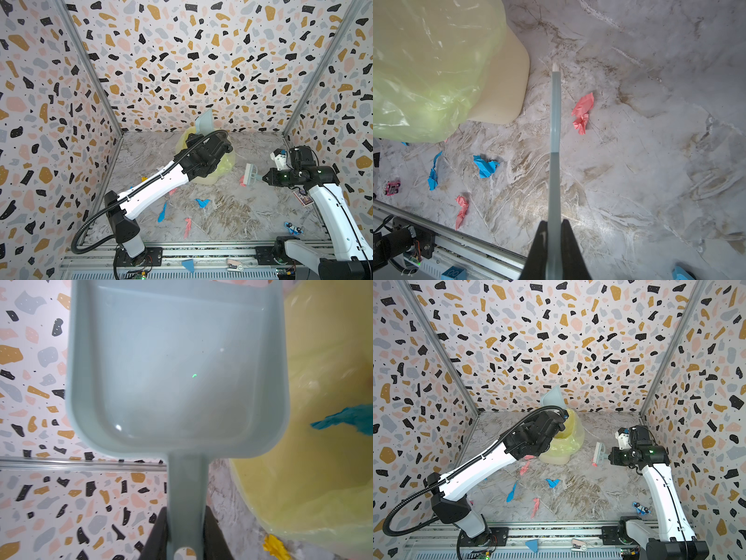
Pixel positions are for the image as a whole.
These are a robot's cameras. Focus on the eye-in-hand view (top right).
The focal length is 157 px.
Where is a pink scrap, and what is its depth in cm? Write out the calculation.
Pixel: (583, 111)
Edges: (576, 129), (586, 95)
Span in pixels = sqrt((586 - 576)^2 + (129 - 95)^2) = 35 px
Physical span: about 6.5 cm
Distance from the camera = focal length * physical span / span in pixels = 157 * 6.5 / 35 = 29.2 cm
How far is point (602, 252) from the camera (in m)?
0.294
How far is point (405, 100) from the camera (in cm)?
14.8
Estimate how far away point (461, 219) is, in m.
0.417
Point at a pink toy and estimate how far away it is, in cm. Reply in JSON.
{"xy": [392, 188], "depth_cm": 52.2}
